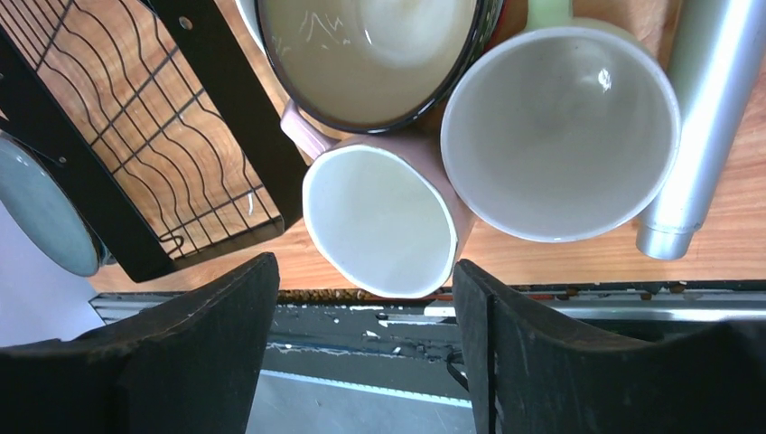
What distance along the pointing axis separates the jaws from the pink mug? Tell me briefly.

That'd be 1.7in.

Which way should I jog the tool to line it up with the pink mug, left or right? Tell me briefly.

Right.

